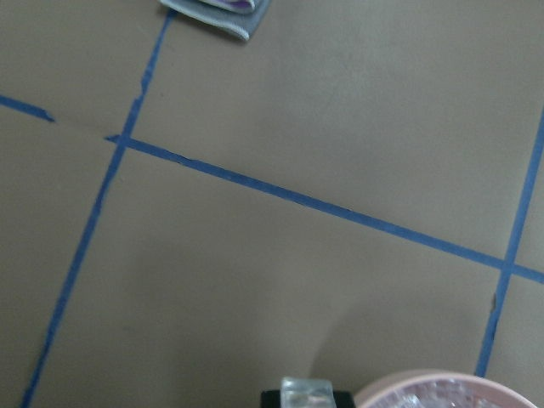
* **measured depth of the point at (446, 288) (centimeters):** 38.4
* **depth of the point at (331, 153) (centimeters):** 39.9
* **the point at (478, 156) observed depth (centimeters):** 39.9
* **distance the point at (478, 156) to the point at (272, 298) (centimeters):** 25.2
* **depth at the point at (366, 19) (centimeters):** 41.5
